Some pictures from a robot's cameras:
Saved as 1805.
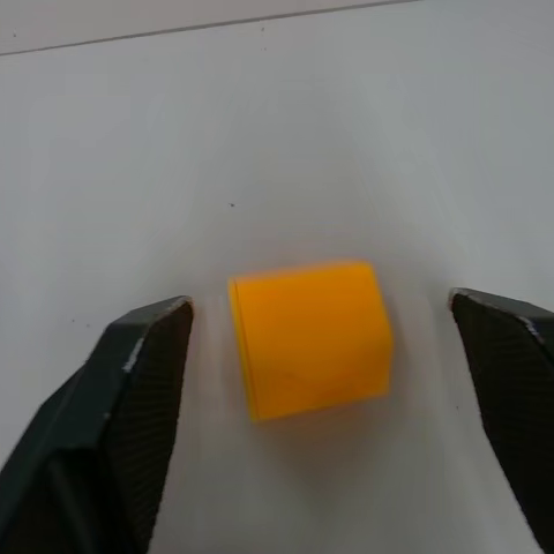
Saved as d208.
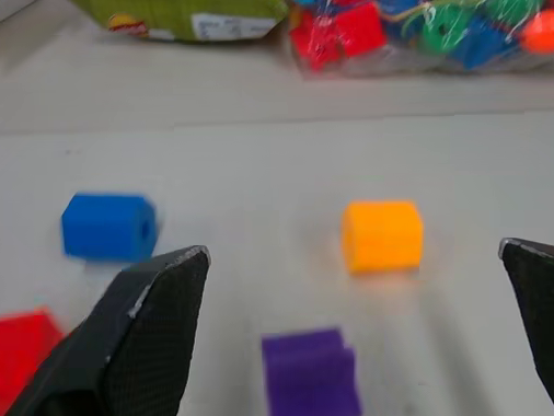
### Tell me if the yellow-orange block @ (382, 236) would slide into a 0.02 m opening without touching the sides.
no

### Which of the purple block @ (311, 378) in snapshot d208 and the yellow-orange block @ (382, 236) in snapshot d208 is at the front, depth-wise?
The purple block sits closer.

